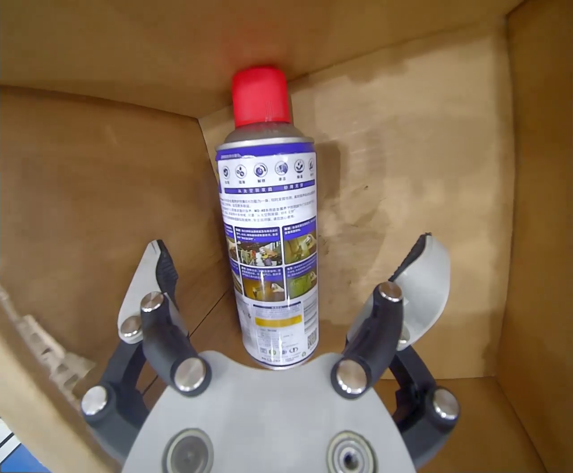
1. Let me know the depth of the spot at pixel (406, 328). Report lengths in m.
About 0.076m.
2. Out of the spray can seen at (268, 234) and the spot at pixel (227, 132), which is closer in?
The spray can seen at (268, 234).
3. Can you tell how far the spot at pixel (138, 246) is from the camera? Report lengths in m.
About 0.110m.
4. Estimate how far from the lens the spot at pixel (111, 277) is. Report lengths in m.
About 0.095m.
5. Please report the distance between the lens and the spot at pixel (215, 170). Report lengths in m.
About 0.185m.
